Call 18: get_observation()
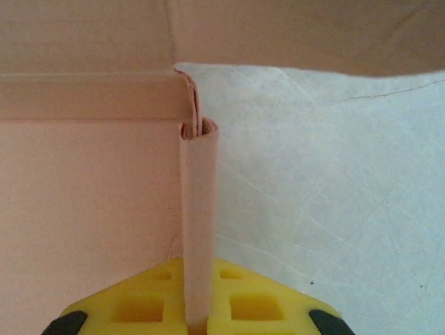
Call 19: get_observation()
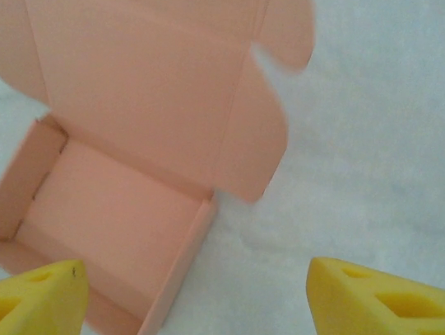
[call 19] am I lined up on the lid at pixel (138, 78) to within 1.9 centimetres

no

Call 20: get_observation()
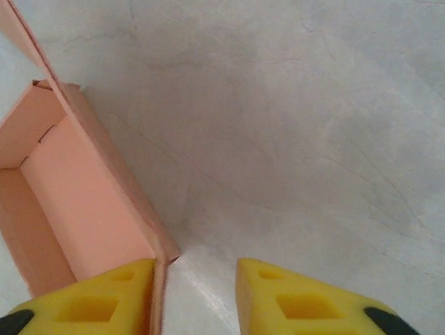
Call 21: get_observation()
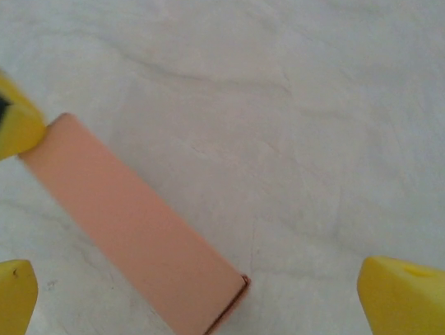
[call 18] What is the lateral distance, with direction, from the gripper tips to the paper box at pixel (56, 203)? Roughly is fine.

5 centimetres to the left

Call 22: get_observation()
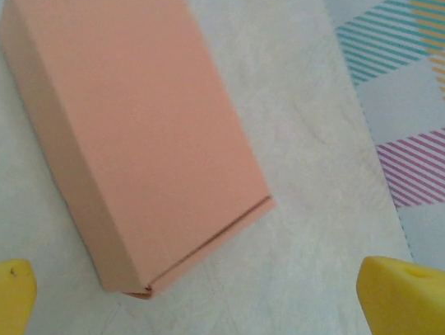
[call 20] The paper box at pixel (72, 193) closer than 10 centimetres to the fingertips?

no

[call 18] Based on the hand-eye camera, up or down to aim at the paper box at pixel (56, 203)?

up

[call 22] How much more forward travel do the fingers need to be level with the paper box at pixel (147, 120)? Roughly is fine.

8 centimetres

